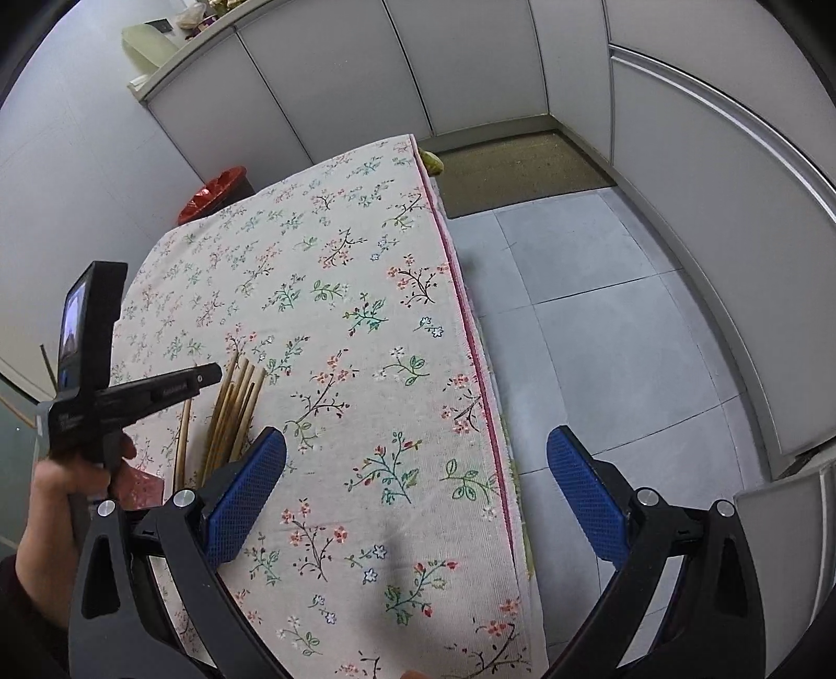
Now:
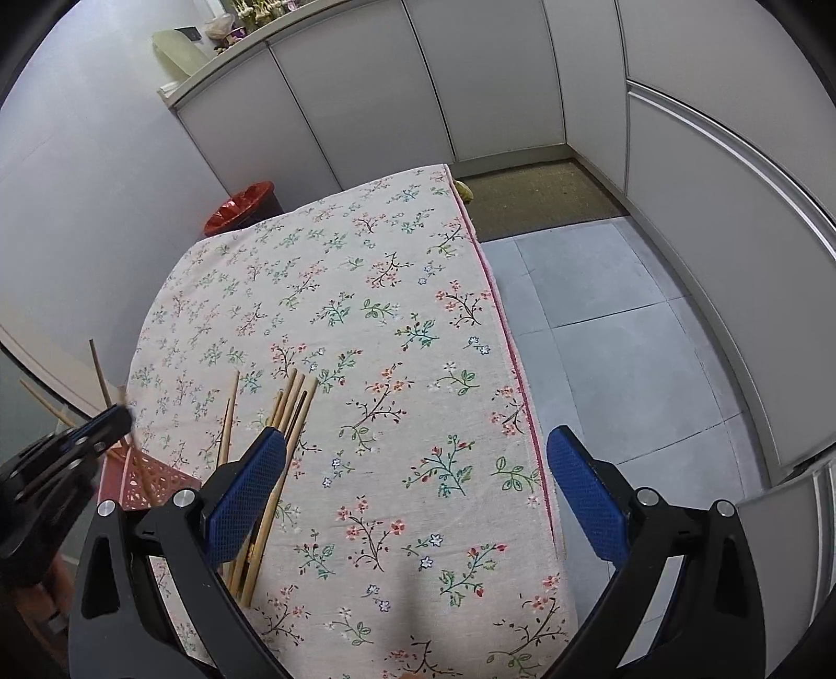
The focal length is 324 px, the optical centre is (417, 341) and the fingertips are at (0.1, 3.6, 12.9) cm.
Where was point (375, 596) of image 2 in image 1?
[321, 607]
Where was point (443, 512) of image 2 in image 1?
[387, 520]
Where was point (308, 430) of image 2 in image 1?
[255, 426]
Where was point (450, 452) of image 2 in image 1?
[394, 452]
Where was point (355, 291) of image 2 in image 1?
[307, 272]
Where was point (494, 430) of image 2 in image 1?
[444, 427]
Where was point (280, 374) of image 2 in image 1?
[232, 365]
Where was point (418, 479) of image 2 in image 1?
[360, 482]
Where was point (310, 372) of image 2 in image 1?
[258, 362]
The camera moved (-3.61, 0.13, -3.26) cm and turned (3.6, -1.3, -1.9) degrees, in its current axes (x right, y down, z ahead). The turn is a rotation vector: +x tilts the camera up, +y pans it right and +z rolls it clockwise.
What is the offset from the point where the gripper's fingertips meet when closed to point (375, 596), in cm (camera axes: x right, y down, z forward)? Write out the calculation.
Same point in image 1: (321, 607)
Lens distortion: too large to triangulate
Depth ~ 17.3 cm
Right of the camera ~ -3.0 cm
Down from the camera ~ 18.0 cm
From the fingertips = (right, down, depth) - fingertips = (-3.0, 18.0, 17.3) - (0.1, 3.6, 12.9) = (-3.1, 14.4, 4.4) cm
If I closed now, would that point be between the fingertips? no
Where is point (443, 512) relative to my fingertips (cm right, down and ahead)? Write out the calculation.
Same point in image 1: (387, 520)
Lens distortion: too large to triangulate
Depth ~ 19.9 cm
Right of the camera ~ 1.7 cm
Down from the camera ~ 11.7 cm
From the fingertips = (right, down, depth) - fingertips = (1.7, 11.7, 19.9) - (0.1, 3.6, 12.9) = (1.6, 8.1, 7.0) cm
If I closed now, would that point be between the fingertips? no
